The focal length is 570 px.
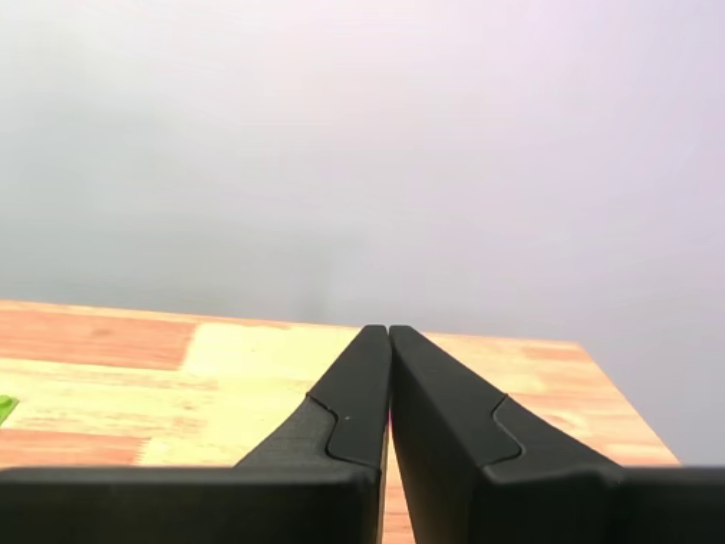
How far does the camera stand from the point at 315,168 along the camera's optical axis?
0.983 metres

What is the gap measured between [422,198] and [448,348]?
1.759ft

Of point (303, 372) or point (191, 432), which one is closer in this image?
point (191, 432)

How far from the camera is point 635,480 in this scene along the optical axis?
37mm

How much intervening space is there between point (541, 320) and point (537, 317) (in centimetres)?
1.1

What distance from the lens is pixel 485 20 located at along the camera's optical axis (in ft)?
2.955

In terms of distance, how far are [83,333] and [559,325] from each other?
90.7 centimetres

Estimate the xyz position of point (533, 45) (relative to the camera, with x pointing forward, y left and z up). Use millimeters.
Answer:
(920, -280, 372)

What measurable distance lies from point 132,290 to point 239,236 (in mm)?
235

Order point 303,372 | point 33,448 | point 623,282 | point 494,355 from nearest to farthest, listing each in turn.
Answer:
point 33,448, point 303,372, point 494,355, point 623,282

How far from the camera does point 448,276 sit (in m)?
1.078

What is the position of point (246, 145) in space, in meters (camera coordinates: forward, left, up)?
(0.960, 0.200, 0.218)

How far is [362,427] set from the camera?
66 millimetres

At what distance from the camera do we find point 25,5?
33.39 inches

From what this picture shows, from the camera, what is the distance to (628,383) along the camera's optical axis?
1.191 m

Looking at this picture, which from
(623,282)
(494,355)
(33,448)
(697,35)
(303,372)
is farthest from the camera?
(623,282)

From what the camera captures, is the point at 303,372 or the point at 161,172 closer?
the point at 303,372

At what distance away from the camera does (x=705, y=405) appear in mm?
1222

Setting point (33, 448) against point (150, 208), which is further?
point (150, 208)

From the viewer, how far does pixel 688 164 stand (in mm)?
1010

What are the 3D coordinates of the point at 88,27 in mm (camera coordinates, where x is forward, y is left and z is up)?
(868, 437, 390)

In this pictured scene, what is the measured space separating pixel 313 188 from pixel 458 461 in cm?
95.1

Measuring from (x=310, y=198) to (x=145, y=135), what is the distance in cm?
30.2
